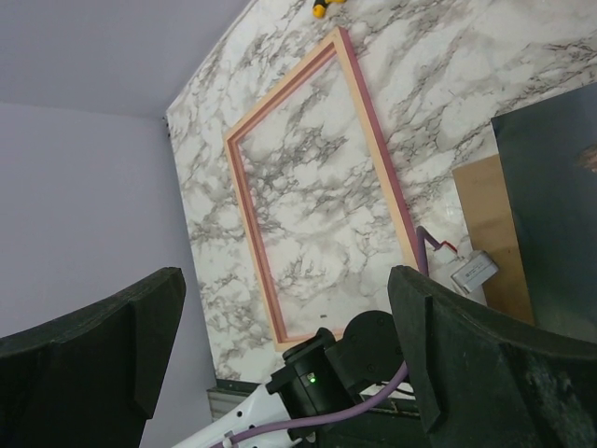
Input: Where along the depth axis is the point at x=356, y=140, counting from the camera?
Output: 530 mm
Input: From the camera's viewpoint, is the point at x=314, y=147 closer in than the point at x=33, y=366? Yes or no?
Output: no
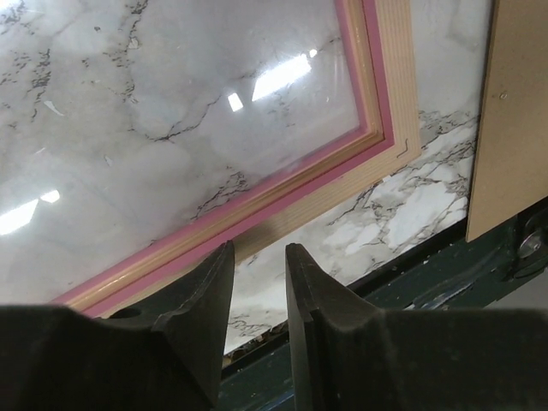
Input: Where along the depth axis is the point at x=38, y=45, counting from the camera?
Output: 107 mm
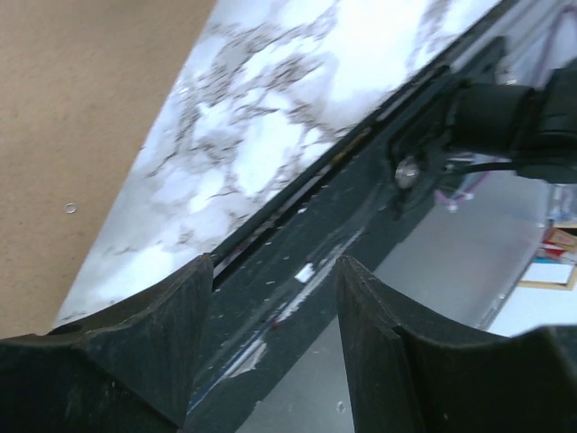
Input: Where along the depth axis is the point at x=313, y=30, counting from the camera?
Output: 209 mm
